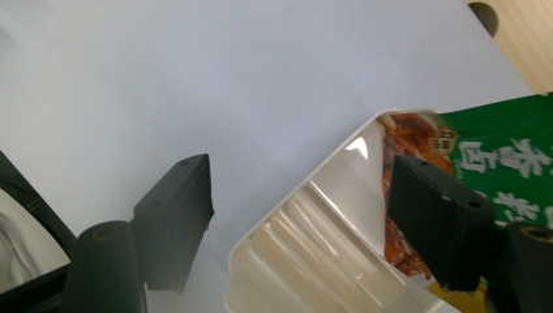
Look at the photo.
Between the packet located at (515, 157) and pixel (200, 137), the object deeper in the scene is pixel (200, 137).
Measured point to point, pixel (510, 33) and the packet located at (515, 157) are 24.6 centimeters apart.
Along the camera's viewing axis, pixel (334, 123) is 31.2 centimeters out.
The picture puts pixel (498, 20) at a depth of 32.3 centimeters.
